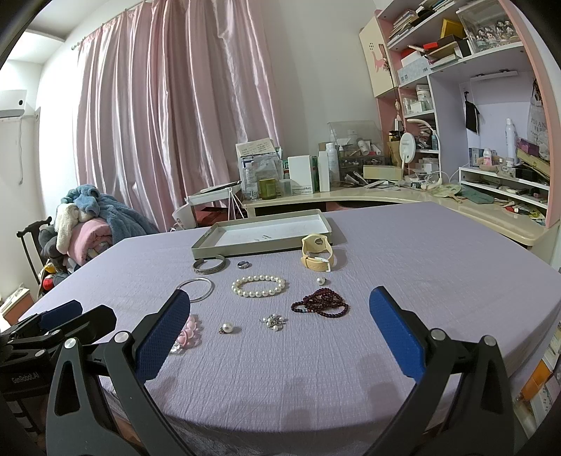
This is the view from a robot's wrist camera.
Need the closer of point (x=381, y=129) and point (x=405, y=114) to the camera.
point (x=405, y=114)
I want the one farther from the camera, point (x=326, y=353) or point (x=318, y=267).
point (x=318, y=267)
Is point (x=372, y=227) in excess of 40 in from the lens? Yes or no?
no
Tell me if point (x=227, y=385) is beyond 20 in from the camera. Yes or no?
no
